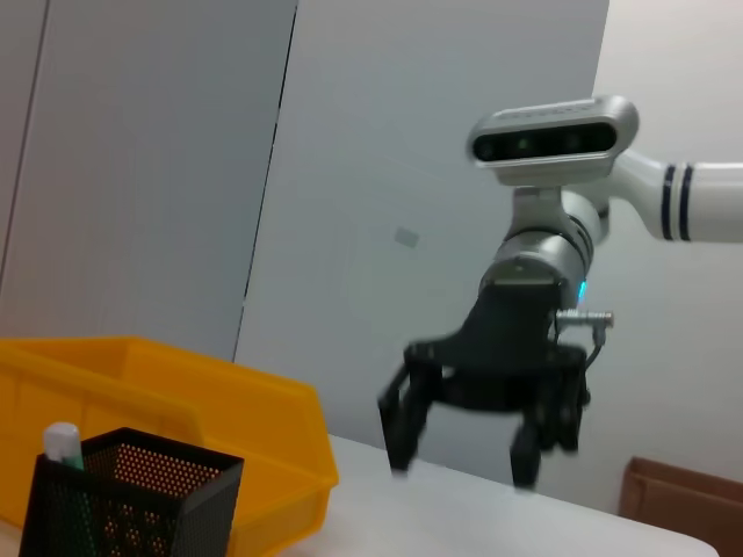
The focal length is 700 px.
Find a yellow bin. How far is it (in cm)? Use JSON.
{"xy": [101, 385], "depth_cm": 43.7}
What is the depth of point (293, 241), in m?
0.946
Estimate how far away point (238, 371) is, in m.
0.554
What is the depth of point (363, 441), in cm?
94.2
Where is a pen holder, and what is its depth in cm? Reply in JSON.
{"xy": [153, 496], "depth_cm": 30.2}
